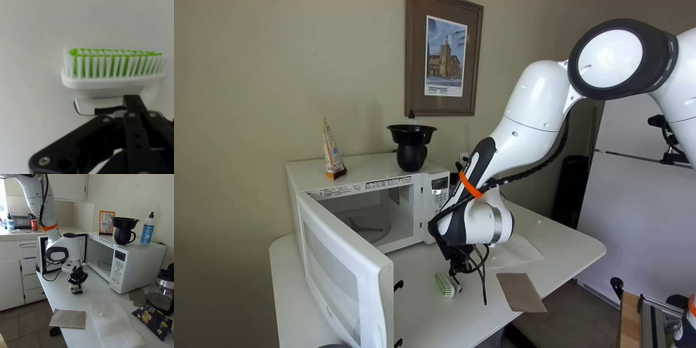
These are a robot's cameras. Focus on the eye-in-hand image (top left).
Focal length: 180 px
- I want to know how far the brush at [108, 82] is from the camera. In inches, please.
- ~6.5 inches
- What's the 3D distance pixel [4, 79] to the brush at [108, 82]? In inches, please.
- ~4.0 inches
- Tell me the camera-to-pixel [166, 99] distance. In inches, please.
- ~8.7 inches
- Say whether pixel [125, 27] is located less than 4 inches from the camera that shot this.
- no
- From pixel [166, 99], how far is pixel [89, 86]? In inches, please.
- ~4.4 inches
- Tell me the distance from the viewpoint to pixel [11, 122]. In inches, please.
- ~7.7 inches
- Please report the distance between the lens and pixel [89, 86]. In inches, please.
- ~6.5 inches
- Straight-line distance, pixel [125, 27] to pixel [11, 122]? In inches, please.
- ~6.1 inches
